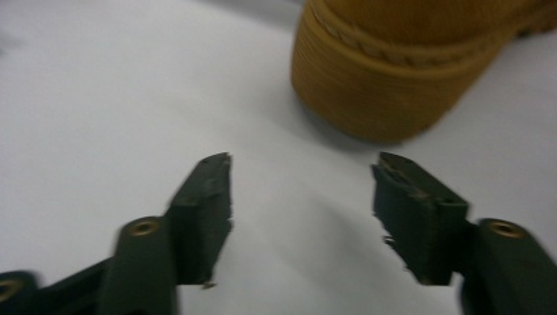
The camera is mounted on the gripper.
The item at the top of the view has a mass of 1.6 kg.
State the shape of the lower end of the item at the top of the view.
It is rounded and narrows towards the bottom.
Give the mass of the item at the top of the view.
1.6 kg
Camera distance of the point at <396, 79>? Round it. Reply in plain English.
Maybe 4 in.
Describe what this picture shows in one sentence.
Two dark gripper fingers are open above a plain white surface, with a brown object with a braided-looking band partly in view at the top.
